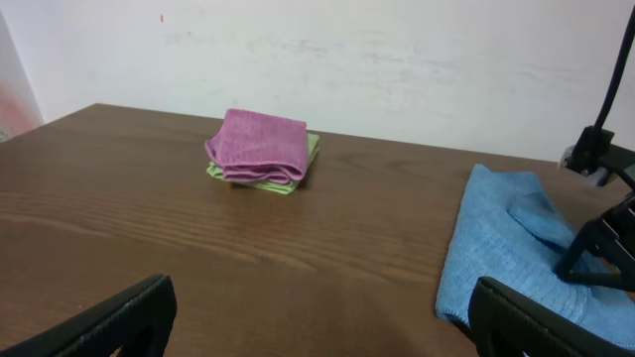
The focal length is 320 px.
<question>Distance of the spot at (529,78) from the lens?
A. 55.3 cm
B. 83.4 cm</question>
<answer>A.</answer>
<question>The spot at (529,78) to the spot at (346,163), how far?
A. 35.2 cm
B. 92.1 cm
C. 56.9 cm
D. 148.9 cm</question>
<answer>A.</answer>
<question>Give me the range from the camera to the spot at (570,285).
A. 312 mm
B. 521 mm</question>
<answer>A.</answer>
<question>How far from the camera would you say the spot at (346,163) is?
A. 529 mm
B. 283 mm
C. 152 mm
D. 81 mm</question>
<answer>A.</answer>
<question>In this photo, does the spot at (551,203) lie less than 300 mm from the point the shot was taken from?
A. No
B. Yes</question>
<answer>A.</answer>
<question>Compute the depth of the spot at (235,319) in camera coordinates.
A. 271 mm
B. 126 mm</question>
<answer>A.</answer>
